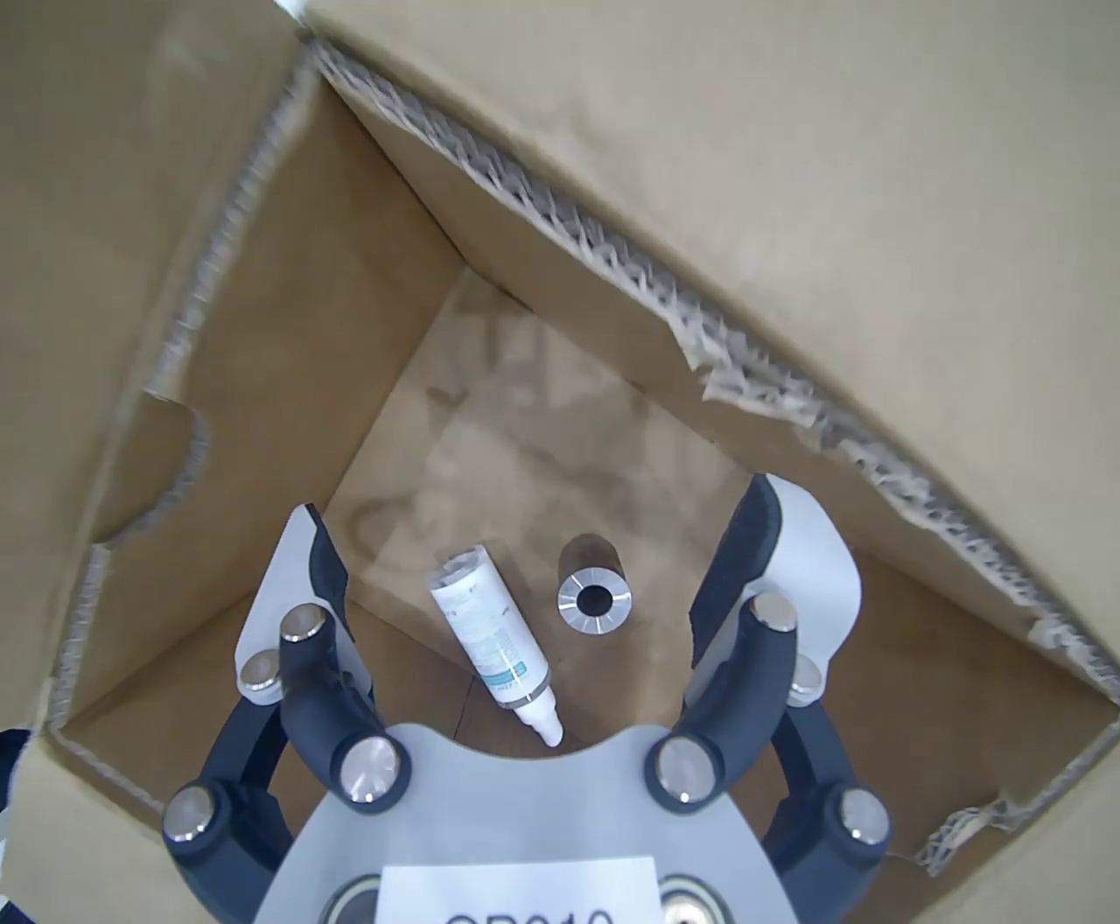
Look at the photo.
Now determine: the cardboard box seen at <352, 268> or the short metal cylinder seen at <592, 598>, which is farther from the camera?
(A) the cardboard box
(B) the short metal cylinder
(B) the short metal cylinder
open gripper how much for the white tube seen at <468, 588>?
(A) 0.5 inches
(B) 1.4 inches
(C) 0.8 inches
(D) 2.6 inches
(B) 1.4 inches
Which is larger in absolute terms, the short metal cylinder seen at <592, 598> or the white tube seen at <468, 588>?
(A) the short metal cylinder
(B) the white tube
(B) the white tube
